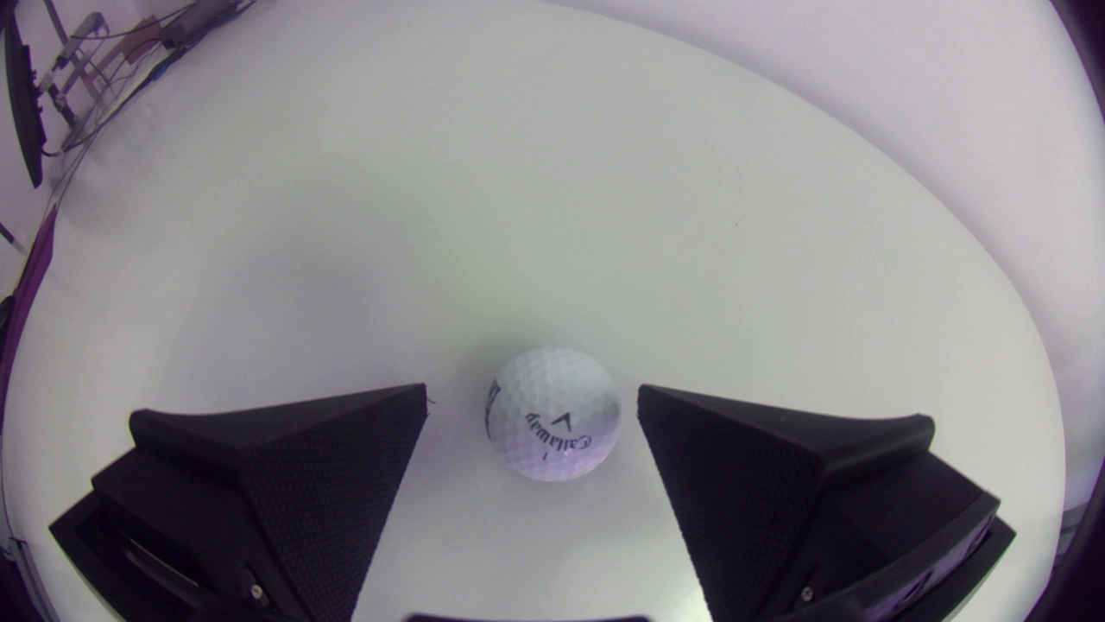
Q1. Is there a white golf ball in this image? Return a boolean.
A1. true

